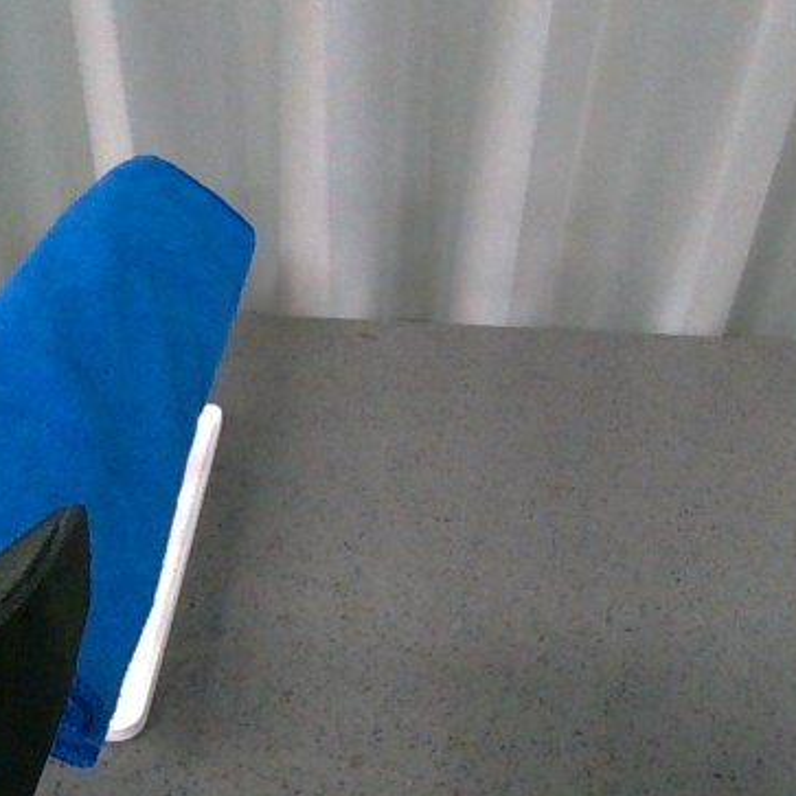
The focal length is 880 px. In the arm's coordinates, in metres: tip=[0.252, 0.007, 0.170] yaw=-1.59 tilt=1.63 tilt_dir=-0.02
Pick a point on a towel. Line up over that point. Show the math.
Towel: pixel (36, 415)
Spot straight below the gripper: below the image
Error right in the image ~ -0.129 m
Error up in the image ~ 0.205 m
Image right, in the arm's axes = (cos(yaw), sin(yaw)) = (cos(-1.59), sin(-1.59)) = (-0.019, -1.000)
Image up, in the arm's axes = (-sin(yaw), cos(yaw)) = (1.000, -0.019)
Move = error right * image right + error up * image up = -0.129 * (-0.019, -1.000) + 0.205 * (1.000, -0.019) = (0.207, 0.125) m
Target = tip + move = (0.252, 0.007) + (0.207, 0.125) = (0.459, 0.132) m
Distance to move = sqrt(0.207**2 + 0.125**2) = 0.242 m
Lined up already (within 0.02 m)? 0.242 >= 0.02, so no
